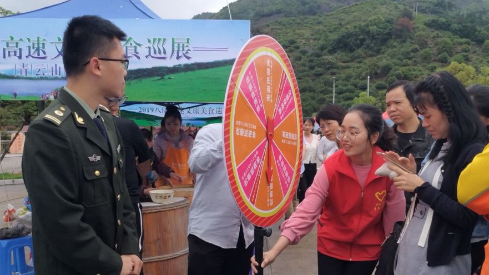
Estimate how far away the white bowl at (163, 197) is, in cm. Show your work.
Edge pixels: (149, 196), (173, 196)
Real span ≈ 21.4 cm
Apparent span = 173 − 149 = 24 px
Focal length ≈ 430 px
Depth = focal length × real span ÷ apparent span = 430 × 21.4 ÷ 24 = 383.4 cm
